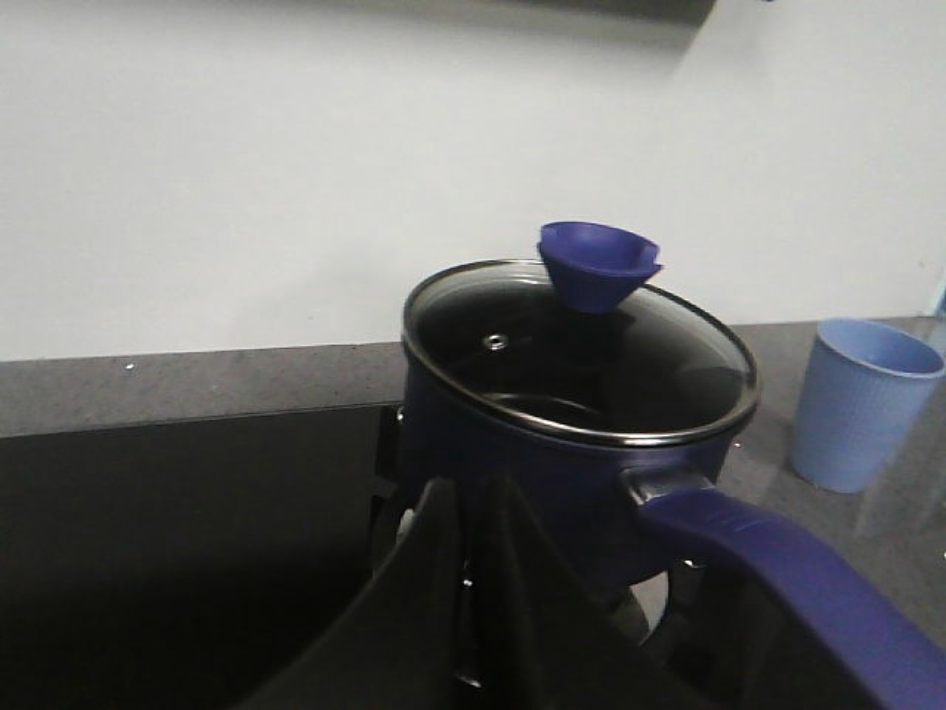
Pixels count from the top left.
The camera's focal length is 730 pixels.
[request] If the image were mirrored left-to-right, which side would the pale blue ribbed cup be on relative to the long blue handle, left or right?
Options: left | right
[reply] left
[request] If the arms must not cross, with one working from the image's left and the other from its right, which object goes to the left arm, the pale blue ribbed cup or the long blue handle?
Options: the long blue handle | the pale blue ribbed cup
[reply] the long blue handle
[request] In pixel coordinates with the origin at the top-left and y increasing downward, which has the smaller y value: the long blue handle or the pale blue ribbed cup?
Options: the long blue handle | the pale blue ribbed cup
[reply] the pale blue ribbed cup
[request] Once the picture is rotated 180 degrees, which would have the larger top-origin y pixel value, the pale blue ribbed cup or the long blue handle?
Options: the pale blue ribbed cup | the long blue handle
[reply] the pale blue ribbed cup
